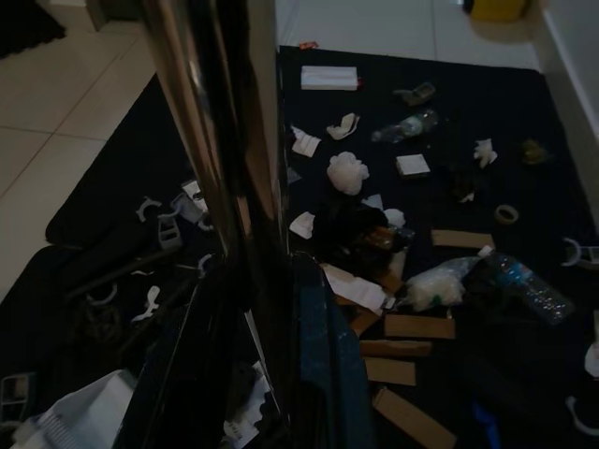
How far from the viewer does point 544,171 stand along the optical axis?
0.952 metres

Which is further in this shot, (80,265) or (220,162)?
(80,265)

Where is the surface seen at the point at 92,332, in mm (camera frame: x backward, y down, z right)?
(-650, 193, -365)

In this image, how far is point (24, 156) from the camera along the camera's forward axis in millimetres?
971

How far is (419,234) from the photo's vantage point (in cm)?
83.4

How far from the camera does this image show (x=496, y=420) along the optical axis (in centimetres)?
62.5

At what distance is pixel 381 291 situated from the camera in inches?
27.26

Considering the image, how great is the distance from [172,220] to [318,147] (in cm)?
40.9

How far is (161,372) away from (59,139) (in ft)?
3.798

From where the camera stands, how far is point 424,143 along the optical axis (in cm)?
99.7

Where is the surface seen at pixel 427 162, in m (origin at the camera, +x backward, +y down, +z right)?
(-0.956, -0.150, 0.317)

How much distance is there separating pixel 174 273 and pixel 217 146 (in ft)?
2.481

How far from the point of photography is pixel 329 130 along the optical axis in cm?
100.6

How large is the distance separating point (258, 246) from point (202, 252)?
0.749 meters

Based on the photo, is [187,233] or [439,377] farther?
[187,233]

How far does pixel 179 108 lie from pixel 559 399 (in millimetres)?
813

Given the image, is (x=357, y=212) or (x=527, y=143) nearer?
(x=357, y=212)

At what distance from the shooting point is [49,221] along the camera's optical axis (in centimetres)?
85.0

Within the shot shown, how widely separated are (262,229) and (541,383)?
778 mm

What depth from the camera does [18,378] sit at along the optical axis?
635mm

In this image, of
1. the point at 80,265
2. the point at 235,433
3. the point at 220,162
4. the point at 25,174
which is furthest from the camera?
the point at 25,174

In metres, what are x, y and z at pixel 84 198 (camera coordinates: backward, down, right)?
(-0.880, -0.054, -0.512)

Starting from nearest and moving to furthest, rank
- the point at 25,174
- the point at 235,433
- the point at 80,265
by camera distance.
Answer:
the point at 235,433 < the point at 80,265 < the point at 25,174
